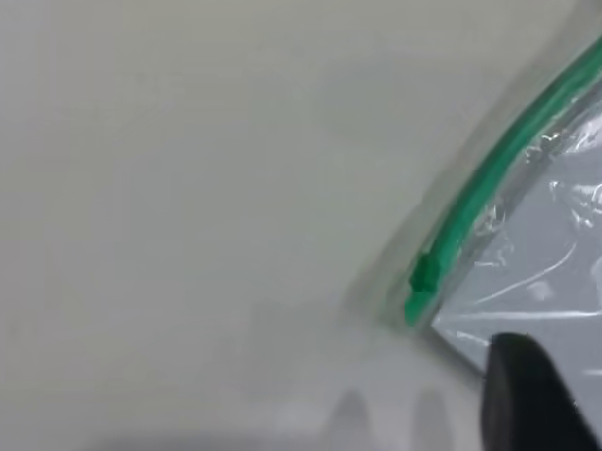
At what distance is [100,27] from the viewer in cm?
23.8

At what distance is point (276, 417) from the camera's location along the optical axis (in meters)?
0.20

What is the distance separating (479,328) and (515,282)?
0.82 inches

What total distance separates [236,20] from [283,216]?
77mm

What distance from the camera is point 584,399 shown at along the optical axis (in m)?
0.21

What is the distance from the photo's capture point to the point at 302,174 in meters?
0.22

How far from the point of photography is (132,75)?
0.762 feet

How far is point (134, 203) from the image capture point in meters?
0.22

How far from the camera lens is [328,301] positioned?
21.0 cm

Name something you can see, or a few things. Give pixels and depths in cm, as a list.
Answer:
- slider (424,277): 21.5 cm

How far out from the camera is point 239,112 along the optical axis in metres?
0.23

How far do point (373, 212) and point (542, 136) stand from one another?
71 millimetres

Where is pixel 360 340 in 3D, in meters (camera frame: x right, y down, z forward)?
(0.018, 0.036, 0.207)

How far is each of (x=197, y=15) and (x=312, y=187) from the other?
0.254ft

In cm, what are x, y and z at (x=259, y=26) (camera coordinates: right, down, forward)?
(-1.5, -7.2, 24.3)
